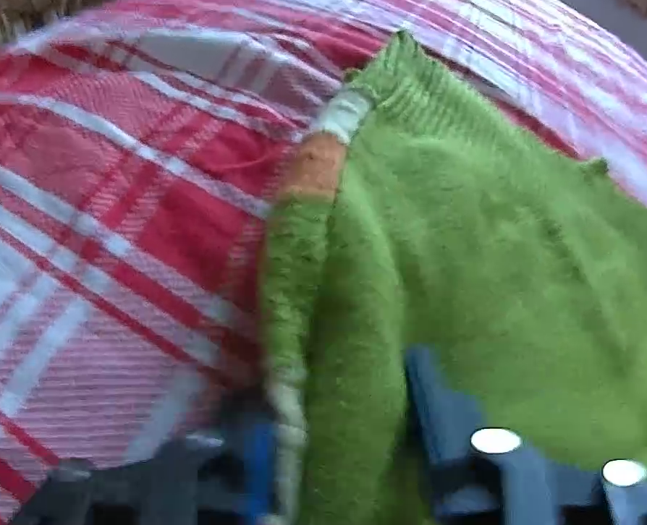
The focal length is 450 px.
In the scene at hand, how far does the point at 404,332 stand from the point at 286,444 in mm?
46

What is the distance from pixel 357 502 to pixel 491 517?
3.0 cm

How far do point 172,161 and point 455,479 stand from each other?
13.0 centimetres

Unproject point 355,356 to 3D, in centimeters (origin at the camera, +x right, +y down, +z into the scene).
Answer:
(0.7, 2.1, 10.0)

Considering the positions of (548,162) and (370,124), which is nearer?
(370,124)

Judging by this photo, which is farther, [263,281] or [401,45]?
[401,45]

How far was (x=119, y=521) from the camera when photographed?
0.064m

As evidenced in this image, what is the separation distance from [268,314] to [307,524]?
51mm

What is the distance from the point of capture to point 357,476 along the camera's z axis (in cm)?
8.5

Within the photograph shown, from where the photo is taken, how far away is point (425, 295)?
0.416ft

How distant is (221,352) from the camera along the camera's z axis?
0.374 ft

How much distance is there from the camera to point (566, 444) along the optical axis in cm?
11.7

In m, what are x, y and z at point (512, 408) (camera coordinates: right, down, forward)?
(0.056, 0.044, 0.120)

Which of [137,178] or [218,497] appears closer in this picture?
[218,497]

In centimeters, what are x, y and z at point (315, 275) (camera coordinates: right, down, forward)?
(-0.2, 0.4, 11.6)

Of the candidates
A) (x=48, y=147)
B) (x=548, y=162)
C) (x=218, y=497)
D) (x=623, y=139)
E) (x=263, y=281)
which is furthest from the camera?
(x=623, y=139)

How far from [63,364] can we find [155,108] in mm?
107

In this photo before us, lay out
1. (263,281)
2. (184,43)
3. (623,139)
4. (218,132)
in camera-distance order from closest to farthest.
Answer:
1. (263,281)
2. (218,132)
3. (184,43)
4. (623,139)

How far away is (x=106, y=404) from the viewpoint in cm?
9.6

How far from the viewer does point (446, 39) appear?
31.4 centimetres

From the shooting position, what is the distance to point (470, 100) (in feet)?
0.691

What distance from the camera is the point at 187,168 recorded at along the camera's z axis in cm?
14.7

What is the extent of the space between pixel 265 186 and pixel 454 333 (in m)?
0.079
